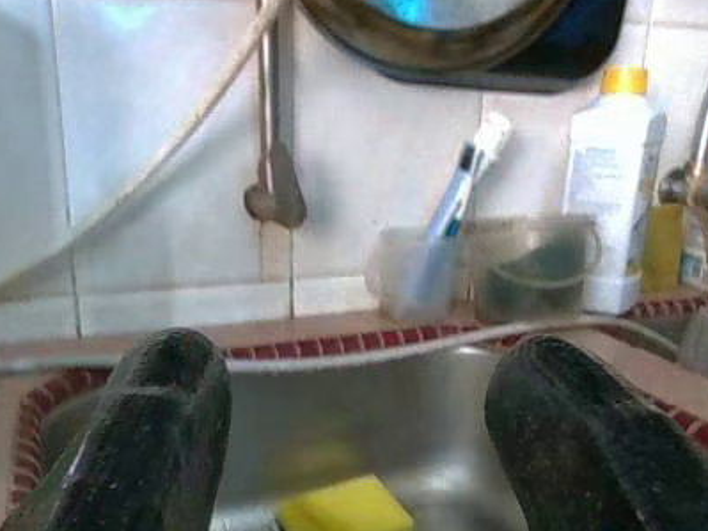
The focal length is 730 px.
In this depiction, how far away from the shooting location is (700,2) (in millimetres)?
785

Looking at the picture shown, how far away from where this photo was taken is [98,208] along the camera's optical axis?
56.6 centimetres

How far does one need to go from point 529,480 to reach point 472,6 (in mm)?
553

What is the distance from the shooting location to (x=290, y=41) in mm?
615

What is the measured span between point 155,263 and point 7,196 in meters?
0.127

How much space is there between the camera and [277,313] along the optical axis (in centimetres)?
66.1

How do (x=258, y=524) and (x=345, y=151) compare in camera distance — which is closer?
(x=258, y=524)

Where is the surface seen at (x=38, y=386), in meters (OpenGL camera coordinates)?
(-0.224, -0.085, -0.489)

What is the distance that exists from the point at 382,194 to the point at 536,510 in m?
0.599

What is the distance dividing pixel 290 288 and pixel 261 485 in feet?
0.594

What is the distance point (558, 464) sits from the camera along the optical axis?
8.3 cm

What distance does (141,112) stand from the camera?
576 millimetres

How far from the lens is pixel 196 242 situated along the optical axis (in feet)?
2.019

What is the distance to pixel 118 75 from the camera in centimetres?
56.4

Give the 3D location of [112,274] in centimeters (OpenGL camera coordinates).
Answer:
(-20.3, -0.8, -59.1)

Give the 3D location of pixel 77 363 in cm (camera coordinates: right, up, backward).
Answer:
(-20.7, -7.3, -51.8)

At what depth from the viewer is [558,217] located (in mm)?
701

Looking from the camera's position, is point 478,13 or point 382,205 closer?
point 478,13

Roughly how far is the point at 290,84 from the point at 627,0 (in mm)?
326

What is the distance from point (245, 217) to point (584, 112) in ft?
1.081

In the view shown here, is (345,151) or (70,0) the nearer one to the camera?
(70,0)
